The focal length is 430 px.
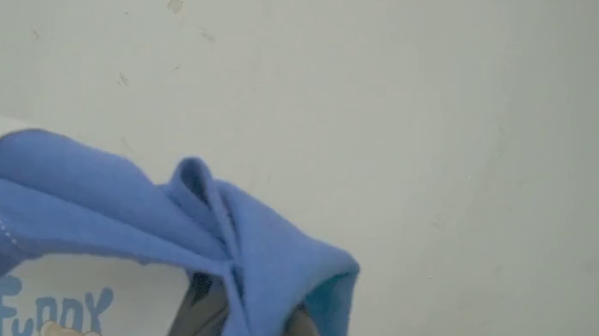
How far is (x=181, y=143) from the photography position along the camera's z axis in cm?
41.1

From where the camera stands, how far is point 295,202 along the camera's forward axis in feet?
1.385

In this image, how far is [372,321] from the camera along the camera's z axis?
0.458 meters

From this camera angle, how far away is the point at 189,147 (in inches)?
16.29
